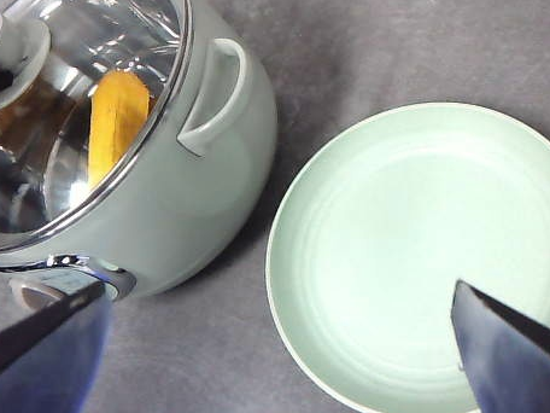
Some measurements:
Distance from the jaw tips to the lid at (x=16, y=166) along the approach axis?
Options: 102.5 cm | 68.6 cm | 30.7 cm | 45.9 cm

30.7 cm

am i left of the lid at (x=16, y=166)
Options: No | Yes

No

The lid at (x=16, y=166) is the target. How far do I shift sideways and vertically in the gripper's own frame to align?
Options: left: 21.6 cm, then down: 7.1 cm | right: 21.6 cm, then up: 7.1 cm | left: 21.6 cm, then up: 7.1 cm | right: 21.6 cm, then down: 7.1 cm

left: 21.6 cm, then down: 7.1 cm

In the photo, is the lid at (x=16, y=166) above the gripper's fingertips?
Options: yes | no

yes

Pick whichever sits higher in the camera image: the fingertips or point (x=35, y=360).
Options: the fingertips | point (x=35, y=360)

the fingertips

